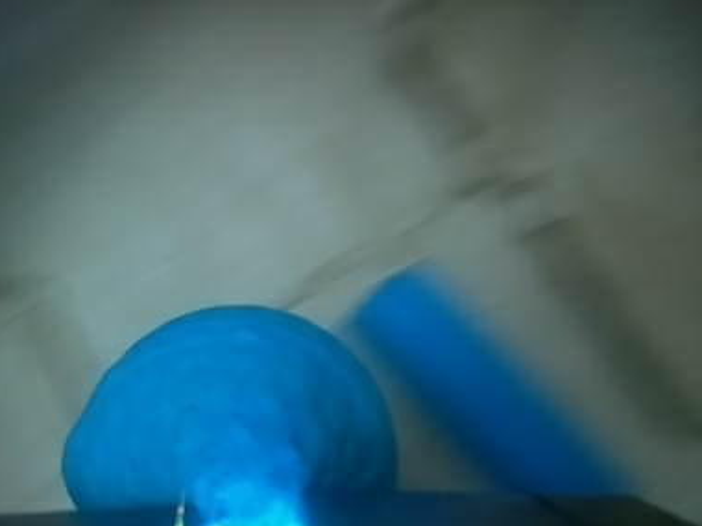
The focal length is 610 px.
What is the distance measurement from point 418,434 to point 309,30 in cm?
9.9

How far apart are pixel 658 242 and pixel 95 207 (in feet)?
0.436

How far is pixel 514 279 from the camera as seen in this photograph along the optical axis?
0.491 feet

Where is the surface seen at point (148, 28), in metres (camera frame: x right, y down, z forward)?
(-0.049, -0.059, 0.149)

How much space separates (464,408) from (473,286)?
0.092 ft

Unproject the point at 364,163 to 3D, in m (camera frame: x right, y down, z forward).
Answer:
(0.003, -0.023, 0.149)

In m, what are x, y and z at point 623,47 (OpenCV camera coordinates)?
(0.065, -0.052, 0.161)

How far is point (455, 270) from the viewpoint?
148 mm

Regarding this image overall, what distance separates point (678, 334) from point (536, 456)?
0.142ft

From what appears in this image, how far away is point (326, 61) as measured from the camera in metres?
0.151

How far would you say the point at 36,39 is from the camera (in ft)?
0.477

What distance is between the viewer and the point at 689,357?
0.492 feet

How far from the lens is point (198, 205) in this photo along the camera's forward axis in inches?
5.62

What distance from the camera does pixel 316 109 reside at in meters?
0.149

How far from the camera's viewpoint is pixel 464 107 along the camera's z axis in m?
0.153

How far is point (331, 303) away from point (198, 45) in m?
0.070

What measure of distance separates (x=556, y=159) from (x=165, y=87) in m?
0.094

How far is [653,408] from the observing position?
0.148 metres
